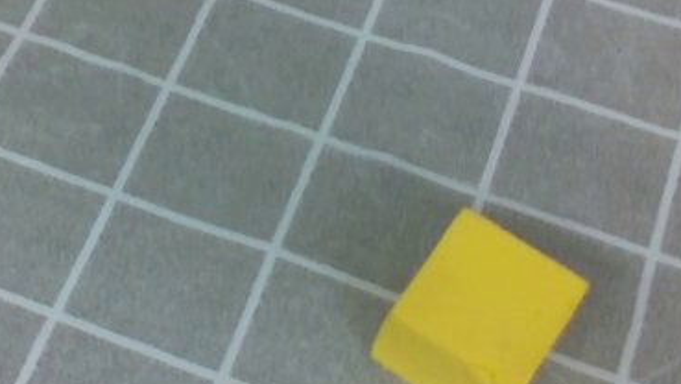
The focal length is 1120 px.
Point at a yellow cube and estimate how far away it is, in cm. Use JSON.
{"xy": [488, 303], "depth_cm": 26.4}
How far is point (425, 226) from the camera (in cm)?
31.0
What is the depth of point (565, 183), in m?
0.316
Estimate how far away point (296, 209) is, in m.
0.311
